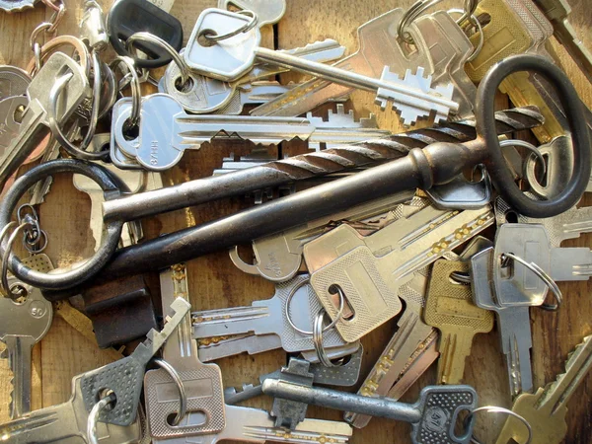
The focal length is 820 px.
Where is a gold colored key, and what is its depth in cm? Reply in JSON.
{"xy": [453, 319], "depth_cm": 28.7}
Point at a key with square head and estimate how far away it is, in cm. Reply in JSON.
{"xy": [249, 50], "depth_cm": 28.9}
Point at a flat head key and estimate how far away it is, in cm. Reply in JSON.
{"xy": [129, 372], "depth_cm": 27.2}
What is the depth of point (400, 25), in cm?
29.1
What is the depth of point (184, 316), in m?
0.28
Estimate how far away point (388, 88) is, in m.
0.29
